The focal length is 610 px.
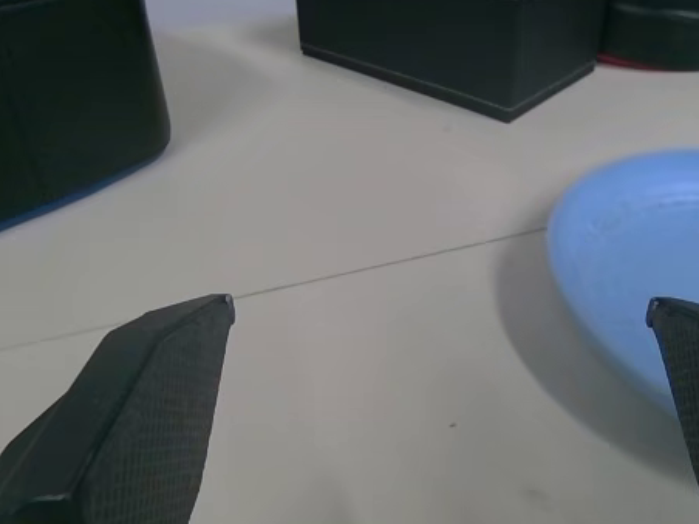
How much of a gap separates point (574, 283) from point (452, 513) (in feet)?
0.328

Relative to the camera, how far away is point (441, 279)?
265 mm

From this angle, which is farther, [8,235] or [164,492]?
[8,235]

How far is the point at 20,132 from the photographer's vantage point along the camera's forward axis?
31.2cm

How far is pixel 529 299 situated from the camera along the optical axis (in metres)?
0.252

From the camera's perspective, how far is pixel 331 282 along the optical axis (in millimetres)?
269

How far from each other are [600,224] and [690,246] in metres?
0.041

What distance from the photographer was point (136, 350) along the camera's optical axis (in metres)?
0.075

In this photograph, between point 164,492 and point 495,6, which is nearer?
point 164,492

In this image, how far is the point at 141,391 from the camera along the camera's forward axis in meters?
0.070

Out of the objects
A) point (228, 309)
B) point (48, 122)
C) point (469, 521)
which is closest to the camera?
point (228, 309)

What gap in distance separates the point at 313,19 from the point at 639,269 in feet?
1.141

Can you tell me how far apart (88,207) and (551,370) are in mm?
256

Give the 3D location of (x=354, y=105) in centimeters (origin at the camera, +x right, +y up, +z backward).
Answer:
(0.4, 11.0, -43.2)

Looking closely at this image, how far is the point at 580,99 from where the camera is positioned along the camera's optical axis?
421mm

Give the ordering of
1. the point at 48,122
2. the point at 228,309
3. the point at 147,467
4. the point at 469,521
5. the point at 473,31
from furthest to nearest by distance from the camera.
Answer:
the point at 473,31
the point at 48,122
the point at 469,521
the point at 228,309
the point at 147,467

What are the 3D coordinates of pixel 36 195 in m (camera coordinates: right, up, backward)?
(-0.163, 0.035, -0.329)

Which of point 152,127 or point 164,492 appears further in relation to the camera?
point 152,127

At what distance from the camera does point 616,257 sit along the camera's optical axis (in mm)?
258

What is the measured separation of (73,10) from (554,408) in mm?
290

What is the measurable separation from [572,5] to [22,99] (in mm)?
333

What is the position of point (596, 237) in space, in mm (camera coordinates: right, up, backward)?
(109, 11, -265)

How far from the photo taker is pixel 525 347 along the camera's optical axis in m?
0.229
